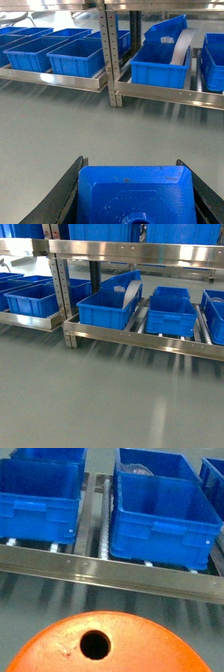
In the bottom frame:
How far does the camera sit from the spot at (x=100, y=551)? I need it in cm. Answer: Approximately 128.2 centimetres.
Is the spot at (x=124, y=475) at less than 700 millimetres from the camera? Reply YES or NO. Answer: NO.
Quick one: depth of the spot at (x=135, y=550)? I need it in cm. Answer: Approximately 122.5 centimetres.
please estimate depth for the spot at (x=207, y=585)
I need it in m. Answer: Approximately 1.216 metres.
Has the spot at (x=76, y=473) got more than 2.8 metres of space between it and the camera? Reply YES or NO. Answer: NO.
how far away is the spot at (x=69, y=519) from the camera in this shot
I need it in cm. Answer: Approximately 120.9 centimetres.
